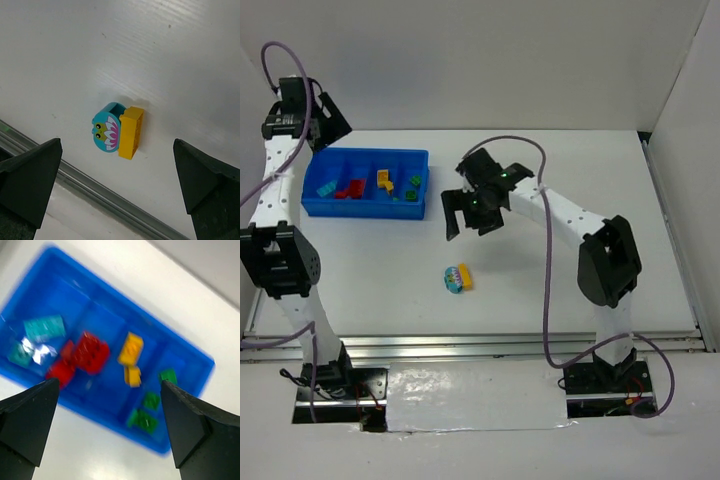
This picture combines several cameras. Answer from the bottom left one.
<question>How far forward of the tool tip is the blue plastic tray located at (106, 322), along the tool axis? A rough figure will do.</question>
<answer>0.22 m.</answer>
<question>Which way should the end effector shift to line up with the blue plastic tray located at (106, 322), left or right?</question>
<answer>Left.</answer>
